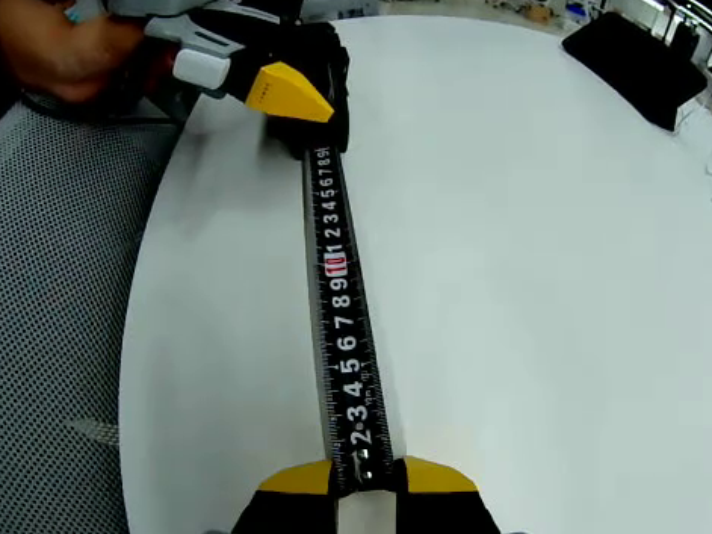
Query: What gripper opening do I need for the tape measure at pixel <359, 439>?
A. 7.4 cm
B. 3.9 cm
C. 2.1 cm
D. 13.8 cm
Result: C.
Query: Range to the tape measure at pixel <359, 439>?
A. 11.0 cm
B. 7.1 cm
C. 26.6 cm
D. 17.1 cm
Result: A.
